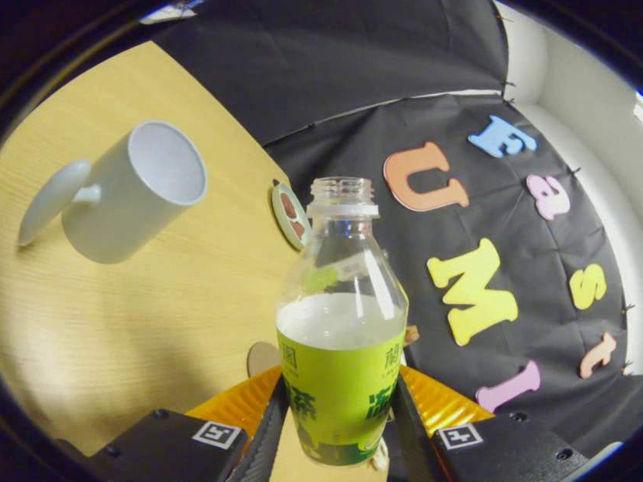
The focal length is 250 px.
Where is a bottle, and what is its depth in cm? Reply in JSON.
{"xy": [341, 317], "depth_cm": 9.0}
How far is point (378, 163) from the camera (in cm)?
83.3
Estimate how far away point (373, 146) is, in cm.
84.3
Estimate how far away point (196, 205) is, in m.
0.29
